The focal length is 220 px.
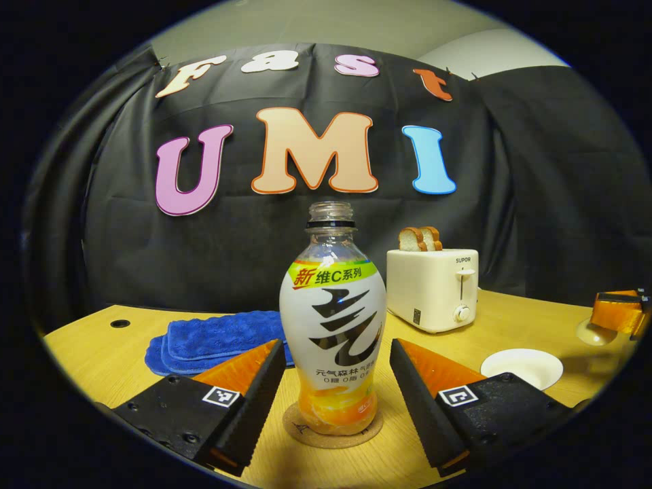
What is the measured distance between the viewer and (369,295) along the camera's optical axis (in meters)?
0.11

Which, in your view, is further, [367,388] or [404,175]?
[404,175]

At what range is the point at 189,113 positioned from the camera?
525 millimetres

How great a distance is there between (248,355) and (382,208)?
0.61 meters

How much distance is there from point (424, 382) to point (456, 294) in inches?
11.96

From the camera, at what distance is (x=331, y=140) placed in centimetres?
60.0

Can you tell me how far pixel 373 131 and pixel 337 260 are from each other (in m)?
0.70

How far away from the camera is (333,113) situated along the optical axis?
0.61 meters

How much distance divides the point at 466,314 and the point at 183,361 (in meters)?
0.47

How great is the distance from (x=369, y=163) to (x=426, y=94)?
55.9 centimetres

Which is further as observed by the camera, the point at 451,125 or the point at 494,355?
the point at 451,125

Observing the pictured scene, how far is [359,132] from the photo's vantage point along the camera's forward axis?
0.62m

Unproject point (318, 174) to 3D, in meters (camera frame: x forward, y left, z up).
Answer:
(0.592, 0.024, 0.228)

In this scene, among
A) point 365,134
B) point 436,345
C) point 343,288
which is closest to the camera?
point 343,288

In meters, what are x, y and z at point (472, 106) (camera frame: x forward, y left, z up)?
(0.686, -0.717, 0.804)

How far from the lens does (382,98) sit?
63.9cm

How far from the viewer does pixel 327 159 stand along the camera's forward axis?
597 millimetres

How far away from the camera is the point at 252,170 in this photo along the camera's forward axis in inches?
22.25

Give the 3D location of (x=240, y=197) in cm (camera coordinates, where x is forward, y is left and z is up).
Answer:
(56.6, 24.3, 14.8)

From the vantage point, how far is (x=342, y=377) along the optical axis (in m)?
0.11

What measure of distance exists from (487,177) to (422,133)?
0.36m

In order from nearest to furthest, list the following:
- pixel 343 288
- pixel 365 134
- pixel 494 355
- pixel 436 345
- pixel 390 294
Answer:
pixel 343 288 < pixel 494 355 < pixel 436 345 < pixel 390 294 < pixel 365 134

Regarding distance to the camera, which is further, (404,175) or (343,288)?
(404,175)
